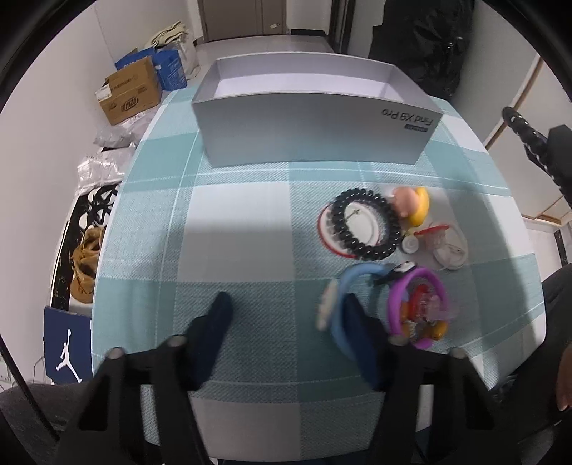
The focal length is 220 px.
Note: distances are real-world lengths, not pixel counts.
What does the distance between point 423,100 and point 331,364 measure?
21.1 cm

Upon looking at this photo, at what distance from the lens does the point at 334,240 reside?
0.135 meters

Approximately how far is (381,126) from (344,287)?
0.116 m

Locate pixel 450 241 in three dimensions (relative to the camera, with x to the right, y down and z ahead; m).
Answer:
(0.130, -0.002, 0.138)

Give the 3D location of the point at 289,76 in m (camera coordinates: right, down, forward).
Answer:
(0.004, -0.164, 0.171)

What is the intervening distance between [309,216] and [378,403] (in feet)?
0.420

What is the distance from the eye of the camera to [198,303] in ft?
0.395

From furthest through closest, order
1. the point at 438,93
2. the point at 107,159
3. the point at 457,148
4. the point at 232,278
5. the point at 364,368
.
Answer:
the point at 107,159 → the point at 438,93 → the point at 457,148 → the point at 232,278 → the point at 364,368

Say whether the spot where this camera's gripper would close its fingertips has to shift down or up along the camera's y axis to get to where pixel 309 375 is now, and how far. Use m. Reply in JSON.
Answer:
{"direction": "down", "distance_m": 0.037}

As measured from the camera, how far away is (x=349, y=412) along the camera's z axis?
0.310 feet

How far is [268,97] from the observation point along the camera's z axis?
0.110m

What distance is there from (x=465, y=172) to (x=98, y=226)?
2.904 ft

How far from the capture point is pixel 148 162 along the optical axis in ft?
0.546

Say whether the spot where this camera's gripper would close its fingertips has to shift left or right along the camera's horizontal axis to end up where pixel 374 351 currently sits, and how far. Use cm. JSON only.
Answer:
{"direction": "right", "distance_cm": 3.2}

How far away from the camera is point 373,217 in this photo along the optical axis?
0.142 meters

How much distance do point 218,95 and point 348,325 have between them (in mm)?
210

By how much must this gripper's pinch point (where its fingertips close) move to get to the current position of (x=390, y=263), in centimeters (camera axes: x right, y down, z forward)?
(6.8, -2.2, 0.1)

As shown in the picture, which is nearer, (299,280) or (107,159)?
(299,280)

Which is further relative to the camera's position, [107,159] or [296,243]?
[107,159]

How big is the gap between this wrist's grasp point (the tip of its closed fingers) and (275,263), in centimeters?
2.4

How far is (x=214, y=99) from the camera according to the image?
0.351 feet

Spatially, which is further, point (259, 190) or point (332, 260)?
point (259, 190)

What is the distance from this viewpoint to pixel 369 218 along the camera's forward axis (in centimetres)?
14.2

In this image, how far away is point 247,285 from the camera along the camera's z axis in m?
0.126

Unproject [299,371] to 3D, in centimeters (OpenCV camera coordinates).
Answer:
(0.7, 7.0, 10.6)

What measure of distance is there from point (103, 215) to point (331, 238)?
29.49 inches

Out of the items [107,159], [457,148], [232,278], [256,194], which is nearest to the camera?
[232,278]
